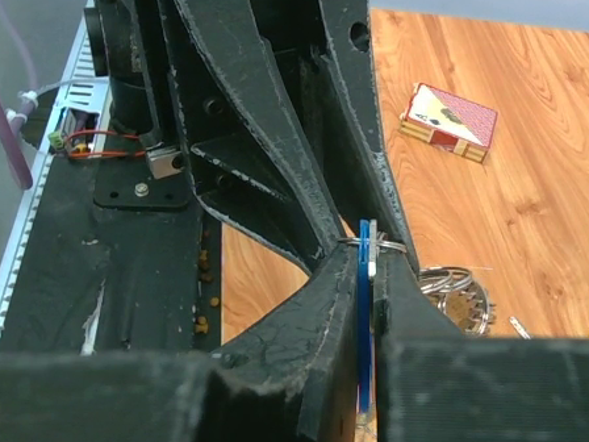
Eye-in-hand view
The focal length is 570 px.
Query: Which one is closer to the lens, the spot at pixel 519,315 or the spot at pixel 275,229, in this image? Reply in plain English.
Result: Going with the spot at pixel 275,229.
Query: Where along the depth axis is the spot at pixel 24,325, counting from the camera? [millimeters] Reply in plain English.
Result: It's roughly 397 mm from the lens.
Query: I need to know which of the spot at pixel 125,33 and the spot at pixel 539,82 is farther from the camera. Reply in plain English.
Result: It's the spot at pixel 539,82.
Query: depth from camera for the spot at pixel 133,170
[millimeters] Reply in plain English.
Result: 480 mm or so.
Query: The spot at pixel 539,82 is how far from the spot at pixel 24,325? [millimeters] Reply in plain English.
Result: Straight line: 571 mm.
